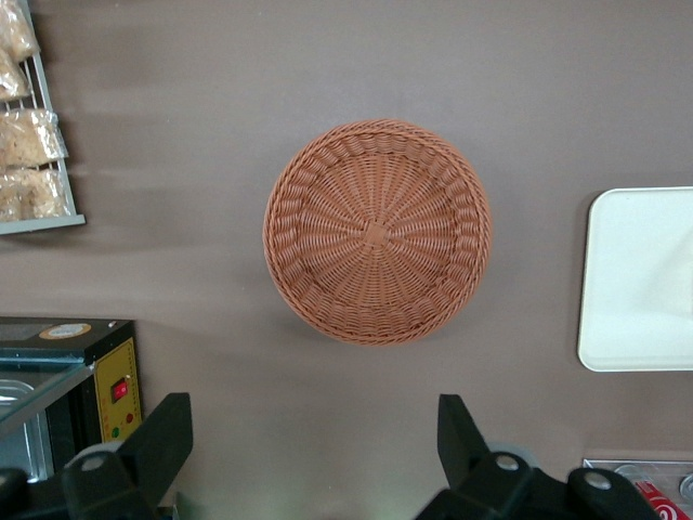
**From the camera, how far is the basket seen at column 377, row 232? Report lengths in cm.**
58.3

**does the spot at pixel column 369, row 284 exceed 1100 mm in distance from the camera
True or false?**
False

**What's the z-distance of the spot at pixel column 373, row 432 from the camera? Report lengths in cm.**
66.0

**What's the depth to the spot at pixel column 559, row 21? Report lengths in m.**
0.531

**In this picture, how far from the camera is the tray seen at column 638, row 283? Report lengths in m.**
0.594

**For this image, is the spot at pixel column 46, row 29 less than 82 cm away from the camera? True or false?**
True

